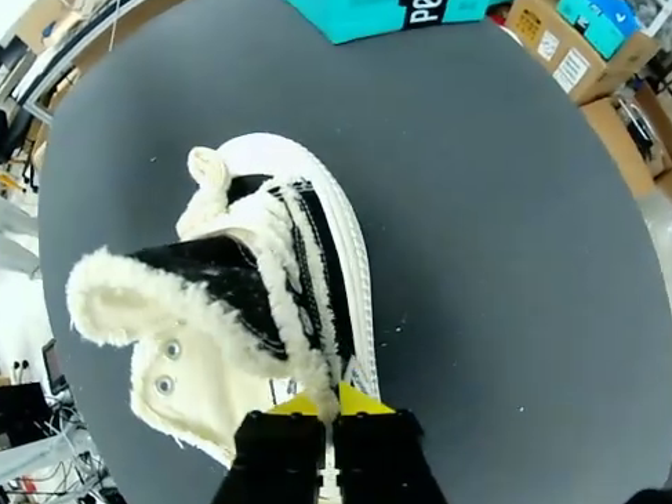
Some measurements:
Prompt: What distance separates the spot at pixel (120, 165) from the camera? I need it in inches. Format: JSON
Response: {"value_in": 9.6}

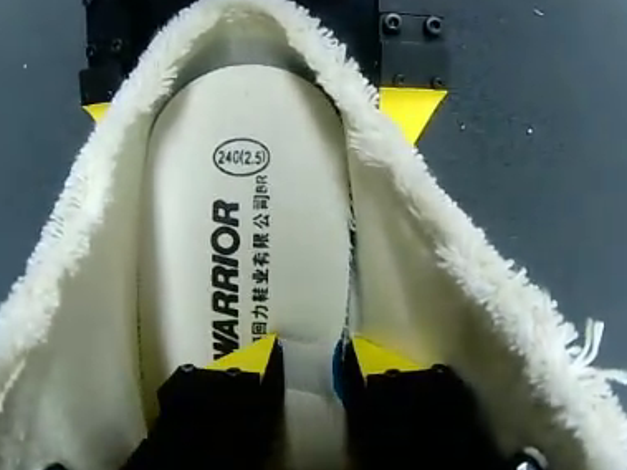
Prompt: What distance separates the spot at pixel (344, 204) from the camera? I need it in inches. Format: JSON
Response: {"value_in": 4.0}

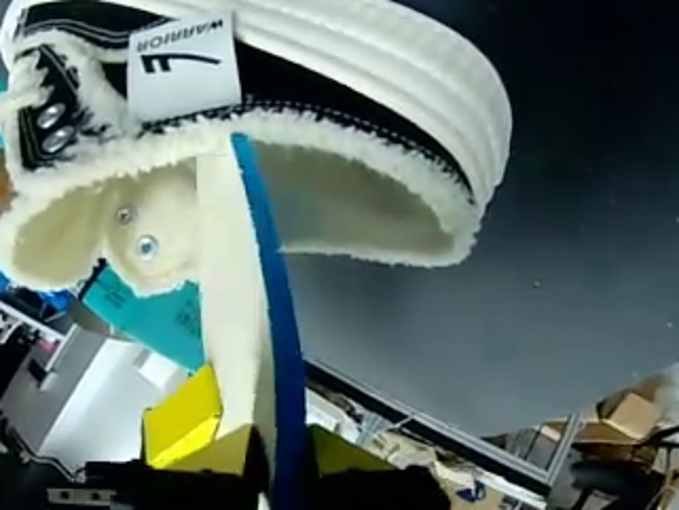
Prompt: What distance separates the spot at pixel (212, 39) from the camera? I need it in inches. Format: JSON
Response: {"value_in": 4.6}

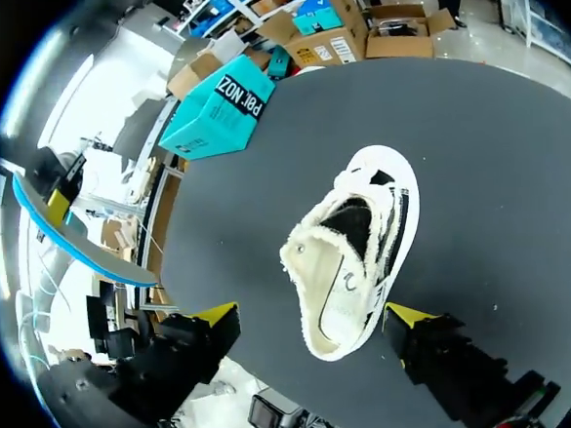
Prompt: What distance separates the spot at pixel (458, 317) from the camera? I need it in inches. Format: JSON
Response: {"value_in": 5.7}

